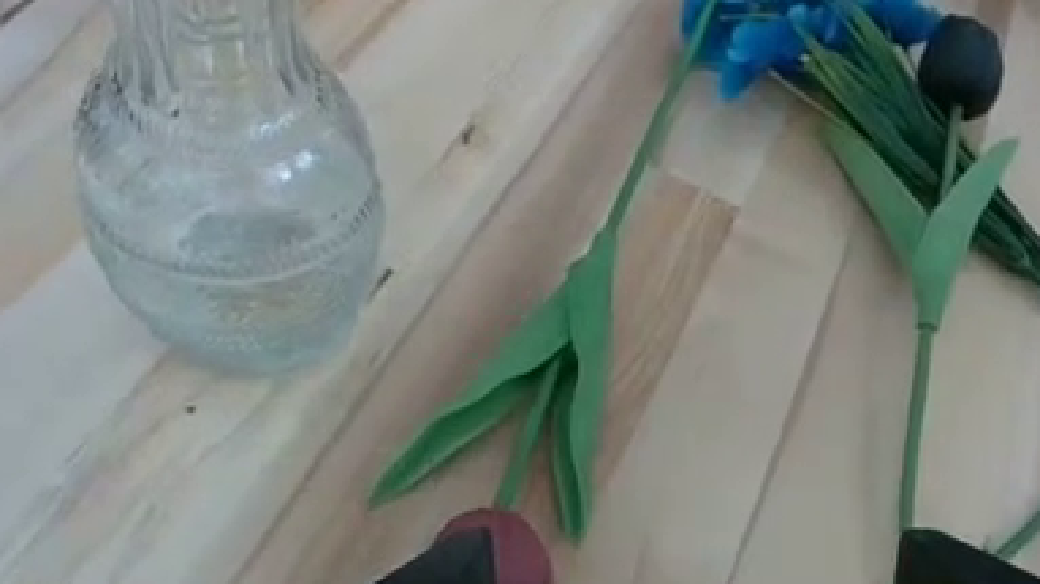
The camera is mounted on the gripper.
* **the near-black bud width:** 3.4 centimeters
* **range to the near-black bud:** 36.5 centimeters
